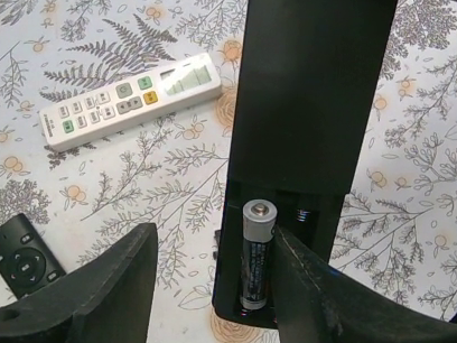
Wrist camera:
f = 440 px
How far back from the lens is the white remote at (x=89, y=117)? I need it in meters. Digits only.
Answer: 0.352
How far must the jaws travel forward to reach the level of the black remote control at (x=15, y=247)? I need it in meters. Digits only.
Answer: 0.092
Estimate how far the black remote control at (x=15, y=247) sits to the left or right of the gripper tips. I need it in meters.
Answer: left 0.152
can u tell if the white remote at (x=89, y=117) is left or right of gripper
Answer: left
